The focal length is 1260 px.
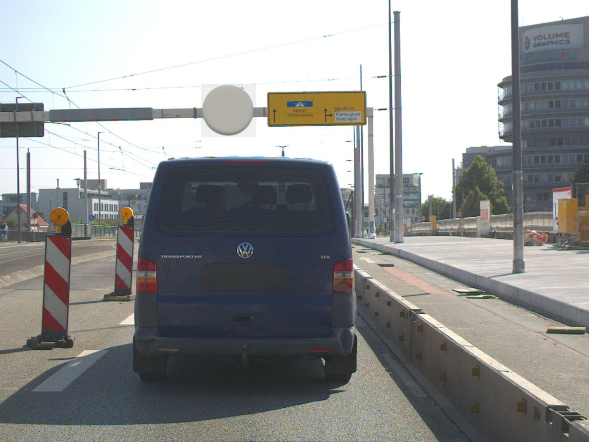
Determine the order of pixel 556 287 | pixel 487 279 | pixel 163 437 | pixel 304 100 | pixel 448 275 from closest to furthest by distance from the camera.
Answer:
1. pixel 163 437
2. pixel 556 287
3. pixel 487 279
4. pixel 448 275
5. pixel 304 100

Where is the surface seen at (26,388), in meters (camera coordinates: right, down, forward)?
(-2.25, 1.39, 10.56)

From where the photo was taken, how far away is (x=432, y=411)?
9537 mm

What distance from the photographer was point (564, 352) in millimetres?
13512

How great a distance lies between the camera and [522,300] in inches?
870

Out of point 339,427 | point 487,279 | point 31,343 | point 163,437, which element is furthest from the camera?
point 487,279

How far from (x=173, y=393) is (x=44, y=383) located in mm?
1292

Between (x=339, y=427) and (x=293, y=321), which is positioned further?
(x=293, y=321)

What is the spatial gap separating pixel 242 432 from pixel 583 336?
8.37 m

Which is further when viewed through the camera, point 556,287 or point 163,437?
point 556,287

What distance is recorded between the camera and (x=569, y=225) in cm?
4616

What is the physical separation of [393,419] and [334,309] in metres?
1.08

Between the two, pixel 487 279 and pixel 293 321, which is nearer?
pixel 293 321

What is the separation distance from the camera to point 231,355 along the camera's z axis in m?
9.71

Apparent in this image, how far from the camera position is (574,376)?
11.6 metres

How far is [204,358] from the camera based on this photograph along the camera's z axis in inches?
386

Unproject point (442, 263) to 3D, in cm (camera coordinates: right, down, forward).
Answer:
(393, 113, 3353)

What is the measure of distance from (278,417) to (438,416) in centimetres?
120

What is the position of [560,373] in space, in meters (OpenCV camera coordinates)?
(2.48, 1.41, 11.78)

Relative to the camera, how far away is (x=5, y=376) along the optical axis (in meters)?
11.2

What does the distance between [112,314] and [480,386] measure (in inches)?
384

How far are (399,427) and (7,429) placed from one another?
2701 millimetres

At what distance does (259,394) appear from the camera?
1023 centimetres
